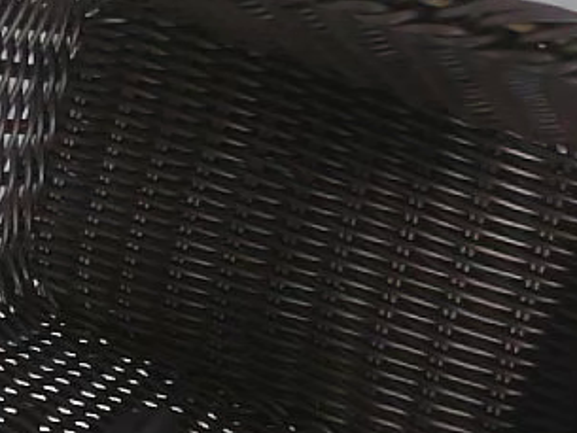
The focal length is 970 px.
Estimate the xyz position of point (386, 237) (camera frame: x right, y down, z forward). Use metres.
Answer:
(0.034, 0.007, 0.337)

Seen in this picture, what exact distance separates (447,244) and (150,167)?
117 mm

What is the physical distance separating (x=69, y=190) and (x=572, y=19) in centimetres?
22.3

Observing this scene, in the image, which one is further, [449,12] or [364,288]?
[364,288]

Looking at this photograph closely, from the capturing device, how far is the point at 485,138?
12.81 inches

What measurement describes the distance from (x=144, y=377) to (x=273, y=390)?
0.05 metres

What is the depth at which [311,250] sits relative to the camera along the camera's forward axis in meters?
0.35

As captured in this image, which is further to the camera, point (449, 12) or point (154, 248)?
point (154, 248)

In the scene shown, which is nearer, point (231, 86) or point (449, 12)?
point (449, 12)

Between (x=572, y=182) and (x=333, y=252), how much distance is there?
0.09m

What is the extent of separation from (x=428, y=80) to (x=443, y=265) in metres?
0.07

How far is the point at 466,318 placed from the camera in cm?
32.8

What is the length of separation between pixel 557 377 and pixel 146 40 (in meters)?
0.19

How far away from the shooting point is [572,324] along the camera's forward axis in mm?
316

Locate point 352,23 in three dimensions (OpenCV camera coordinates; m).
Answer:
(0.017, -0.050, 0.251)

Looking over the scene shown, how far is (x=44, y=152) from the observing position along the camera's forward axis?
383 mm

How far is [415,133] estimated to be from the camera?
33.4cm

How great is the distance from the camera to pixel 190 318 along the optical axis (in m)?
0.36

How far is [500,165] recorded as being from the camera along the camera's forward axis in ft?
1.06

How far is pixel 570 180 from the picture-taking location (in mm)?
316

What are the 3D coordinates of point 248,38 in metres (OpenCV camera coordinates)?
(-0.013, -0.061, 0.337)
